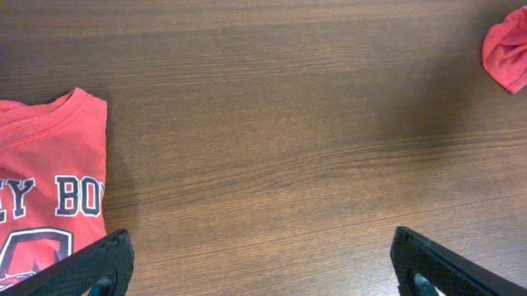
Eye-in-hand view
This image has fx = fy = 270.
Prompt: Forward distance along the gripper's pointing direction, fingertips to the red T-shirt at 52,132? (Unit: cm) Tell me briefly.
Response: About 20.3 cm along the axis.

Prompt: how much left or right till im lined up with the red T-shirt at 52,132
(Unit: cm) Tell me briefly.
Response: Just about 23.8 cm left.

